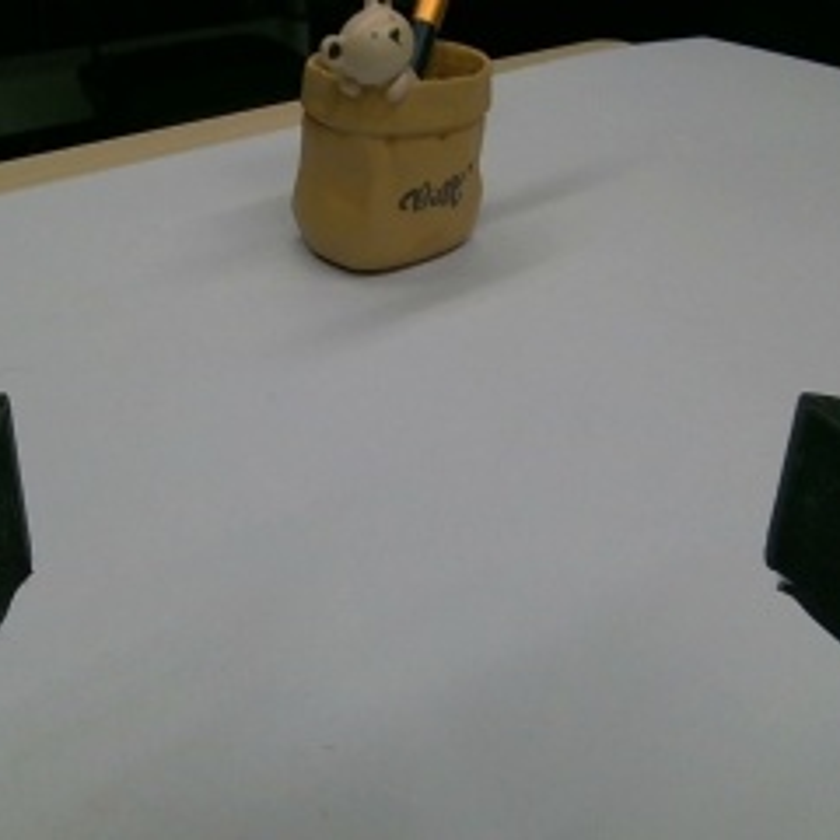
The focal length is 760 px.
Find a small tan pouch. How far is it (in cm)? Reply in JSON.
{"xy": [390, 155], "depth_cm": 29.6}
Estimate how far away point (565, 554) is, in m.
0.210
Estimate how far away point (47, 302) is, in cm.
31.0
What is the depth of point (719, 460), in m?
0.239
